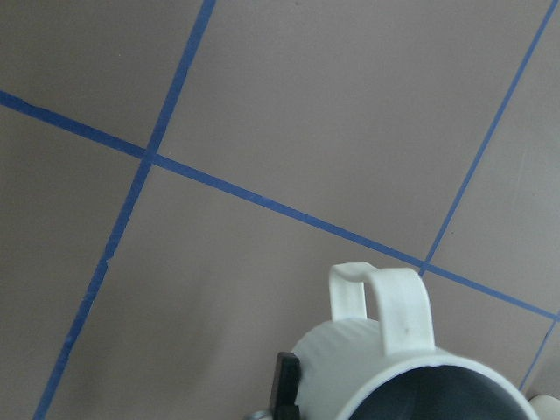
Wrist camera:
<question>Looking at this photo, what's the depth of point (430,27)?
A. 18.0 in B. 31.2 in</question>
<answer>A</answer>
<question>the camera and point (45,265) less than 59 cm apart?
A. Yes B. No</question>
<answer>A</answer>
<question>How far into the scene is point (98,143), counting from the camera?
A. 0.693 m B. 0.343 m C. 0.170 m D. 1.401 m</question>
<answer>B</answer>
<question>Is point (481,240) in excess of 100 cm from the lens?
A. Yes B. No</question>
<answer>B</answer>
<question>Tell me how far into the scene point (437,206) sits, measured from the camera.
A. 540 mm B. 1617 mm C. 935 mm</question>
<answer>A</answer>
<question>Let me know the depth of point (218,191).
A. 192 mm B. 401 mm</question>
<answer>B</answer>
